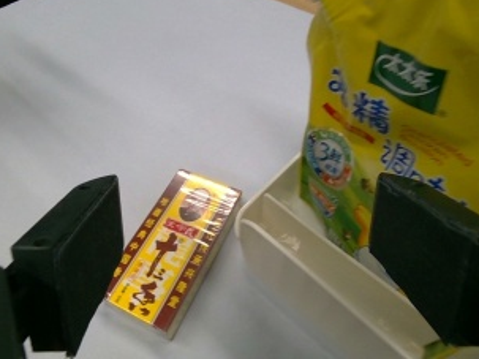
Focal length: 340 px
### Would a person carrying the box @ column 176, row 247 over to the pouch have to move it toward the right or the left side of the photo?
right

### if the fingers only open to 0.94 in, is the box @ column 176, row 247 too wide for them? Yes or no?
yes

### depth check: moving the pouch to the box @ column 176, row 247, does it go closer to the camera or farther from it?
farther

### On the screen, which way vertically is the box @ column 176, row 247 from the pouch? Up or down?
down

